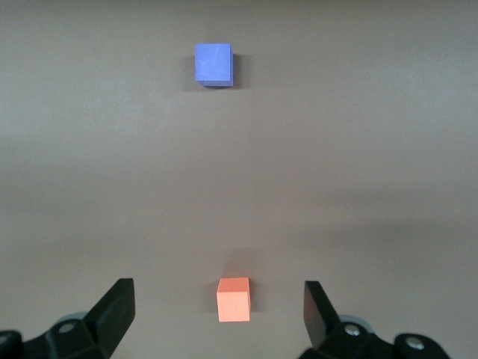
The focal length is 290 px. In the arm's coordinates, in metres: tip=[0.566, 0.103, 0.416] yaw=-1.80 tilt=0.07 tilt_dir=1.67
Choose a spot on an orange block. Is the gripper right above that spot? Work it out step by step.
Orange block: pixel (233, 293)
Spot straight below the gripper: (246, 181)
Offset right in the image ≈ -0.024 m
Offset up in the image ≈ -0.212 m
Image right, in the arm's axes = (cos(yaw), sin(yaw)) = (cos(-1.80), sin(-1.80)) = (-0.227, -0.974)
Image up, in the arm's axes = (-sin(yaw), cos(yaw)) = (0.974, -0.227)
Move = offset right * image right + offset up * image up = -0.024 * (-0.227, -0.974) + (-0.212) * (0.974, -0.227) = (-0.201, 0.072) m
New position = tip + move = (0.566, 0.103) + (-0.201, 0.072) = (0.365, 0.175) m
Length of the move = sqrt((-0.201)^2 + 0.072^2) = 0.214 m
Lined up (within 0.02 m)? 0.214 >= 0.02, so no
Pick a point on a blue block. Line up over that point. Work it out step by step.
Blue block: pixel (214, 69)
Spot straight below the gripper: (246, 181)
Offset right in the image ≈ -0.050 m
Offset up in the image ≈ 0.202 m
Image right, in the arm's axes = (cos(yaw), sin(yaw)) = (cos(-1.80), sin(-1.80)) = (-0.227, -0.974)
Image up, in the arm's axes = (-sin(yaw), cos(yaw)) = (0.974, -0.227)
Move = offset right * image right + offset up * image up = -0.050 * (-0.227, -0.974) + 0.202 * (0.974, -0.227) = (0.208, 0.003) m
New position = tip + move = (0.566, 0.103) + (0.208, 0.003) = (0.774, 0.106) m
Length of the move = sqrt(0.208^2 + 0.003^2) = 0.208 m
Lined up to begin with (within 0.02 m)? 0.208 >= 0.02, so no
